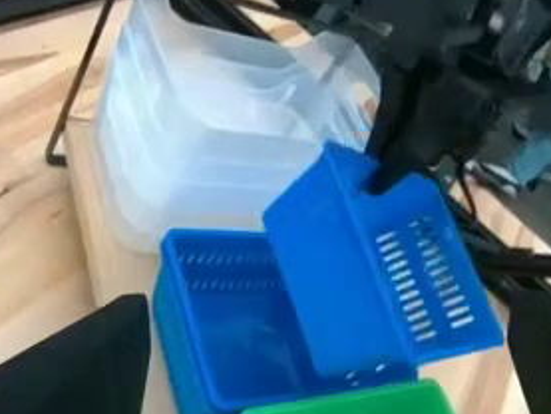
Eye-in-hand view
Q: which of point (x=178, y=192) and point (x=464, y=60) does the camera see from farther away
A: The more distant is point (x=178, y=192).
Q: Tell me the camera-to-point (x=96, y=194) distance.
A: Roughly 454 millimetres.
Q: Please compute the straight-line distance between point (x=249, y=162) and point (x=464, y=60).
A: I get 136 millimetres.
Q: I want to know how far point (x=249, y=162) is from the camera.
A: It's 387 millimetres away.
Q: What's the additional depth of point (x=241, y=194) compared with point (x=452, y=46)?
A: 103 millimetres, approximately.
